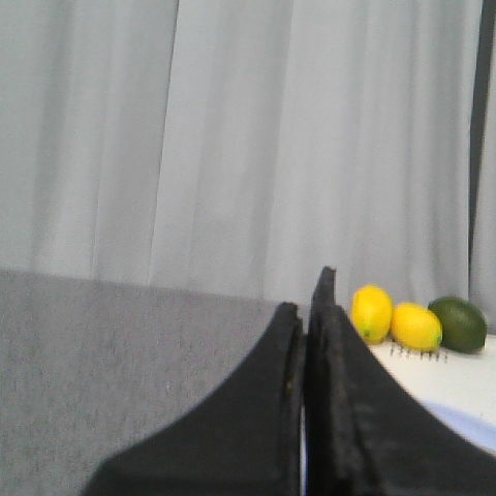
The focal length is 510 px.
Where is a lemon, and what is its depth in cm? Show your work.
Location: (415, 328)
Edges: (391, 323), (441, 330)
Size in the image = sqrt((441 - 391)**2 + (330 - 323)**2) = 50 px
Physical size ~ 6.6 cm
Depth = focal length * physical size / size in the image = 510 * 6.6 / 50 = 67.3 cm
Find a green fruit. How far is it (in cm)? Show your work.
Location: (462, 319)
Edges: (451, 296), (470, 351)
Size in the image = sqrt((470 - 451)**2 + (351 - 296)**2) = 58 px
Physical size ~ 7.7 cm
Depth = focal length * physical size / size in the image = 510 * 7.7 / 58 = 67.7 cm
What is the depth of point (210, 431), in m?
0.067
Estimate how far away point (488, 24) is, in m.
0.767
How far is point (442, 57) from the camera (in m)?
0.775
